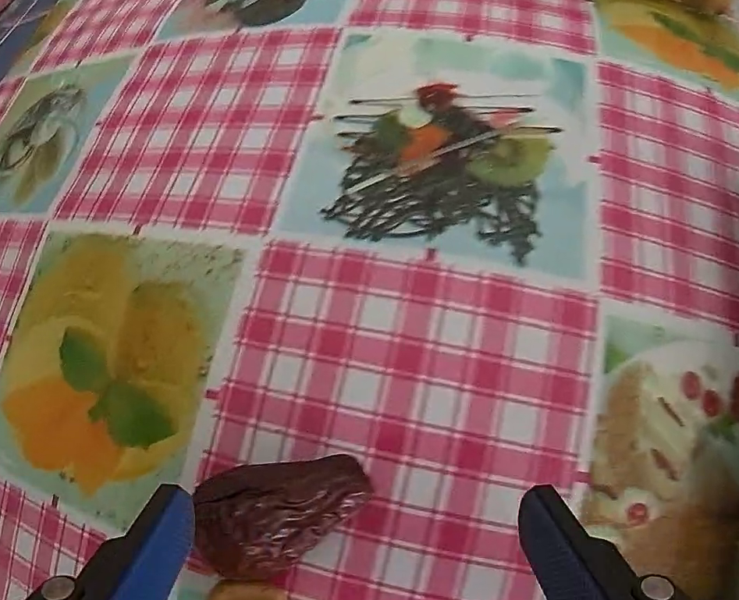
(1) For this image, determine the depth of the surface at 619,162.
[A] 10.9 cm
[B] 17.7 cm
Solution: [B]
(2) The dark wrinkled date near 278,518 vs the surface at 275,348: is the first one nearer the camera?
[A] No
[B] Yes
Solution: [B]
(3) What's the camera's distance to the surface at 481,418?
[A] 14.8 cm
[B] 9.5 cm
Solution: [A]
